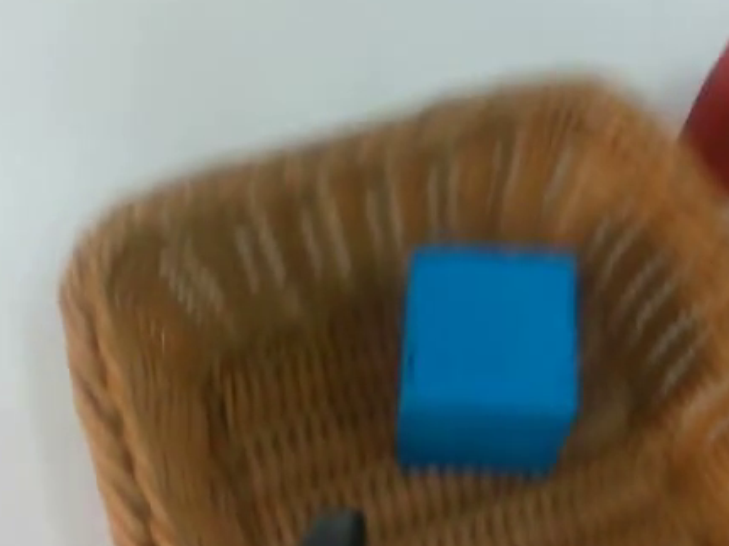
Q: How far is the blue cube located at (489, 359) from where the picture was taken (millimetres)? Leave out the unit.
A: 293
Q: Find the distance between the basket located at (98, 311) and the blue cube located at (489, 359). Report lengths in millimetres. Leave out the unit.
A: 112
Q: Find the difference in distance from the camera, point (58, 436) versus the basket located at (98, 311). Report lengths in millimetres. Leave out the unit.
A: 50
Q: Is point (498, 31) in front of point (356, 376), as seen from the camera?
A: No.
